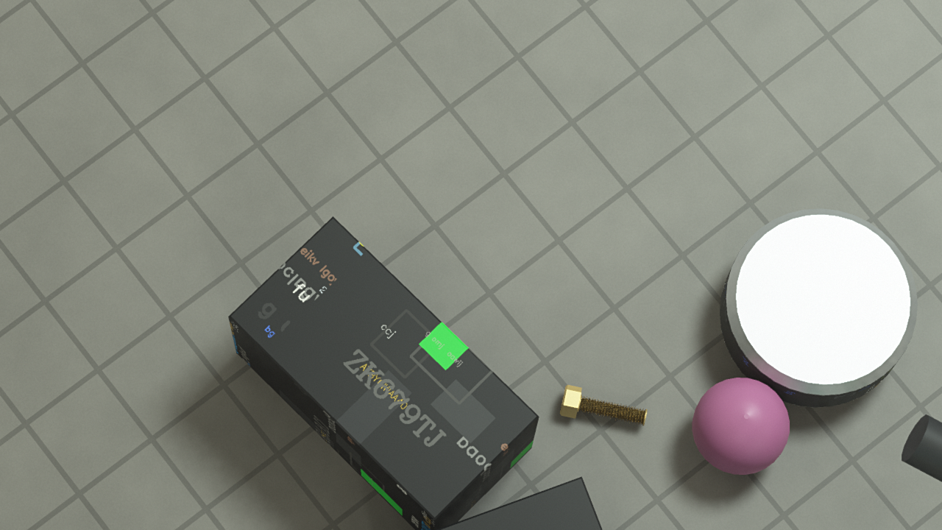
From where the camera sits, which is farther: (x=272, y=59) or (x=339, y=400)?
(x=272, y=59)

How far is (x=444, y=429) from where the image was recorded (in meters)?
1.260

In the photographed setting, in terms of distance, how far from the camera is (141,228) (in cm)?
135.3

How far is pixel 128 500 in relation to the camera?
1322 mm

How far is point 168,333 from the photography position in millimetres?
1341

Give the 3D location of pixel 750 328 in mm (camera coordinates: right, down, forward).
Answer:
(123, 28, 1313)

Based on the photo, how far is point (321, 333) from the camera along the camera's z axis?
4.164ft

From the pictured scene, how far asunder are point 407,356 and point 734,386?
5.80 inches

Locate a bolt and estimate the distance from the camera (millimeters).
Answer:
(580, 403), 1328 millimeters

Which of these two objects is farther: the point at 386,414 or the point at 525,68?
the point at 525,68

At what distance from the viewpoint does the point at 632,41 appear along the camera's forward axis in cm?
138.1

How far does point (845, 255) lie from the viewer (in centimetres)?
132.2

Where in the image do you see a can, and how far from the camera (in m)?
(818, 307), 1.316 m

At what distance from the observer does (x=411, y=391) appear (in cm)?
126.4

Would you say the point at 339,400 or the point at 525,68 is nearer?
the point at 339,400

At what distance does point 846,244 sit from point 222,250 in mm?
280

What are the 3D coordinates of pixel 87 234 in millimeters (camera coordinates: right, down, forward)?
(-173, -14, 1352)

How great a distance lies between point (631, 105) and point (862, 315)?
0.489 ft
